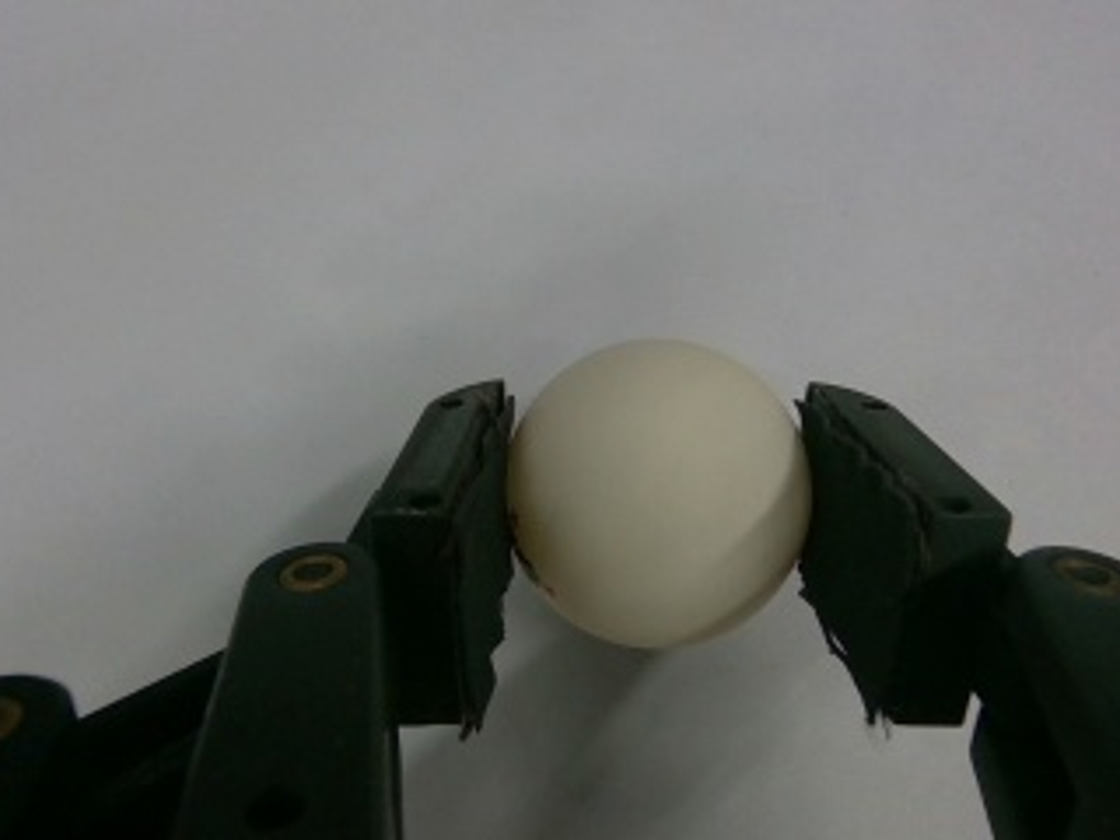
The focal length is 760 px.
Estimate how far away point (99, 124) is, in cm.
15.8
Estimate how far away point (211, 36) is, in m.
0.168
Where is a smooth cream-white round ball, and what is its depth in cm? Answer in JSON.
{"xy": [659, 481], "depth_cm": 7.6}
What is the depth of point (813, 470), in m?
0.086
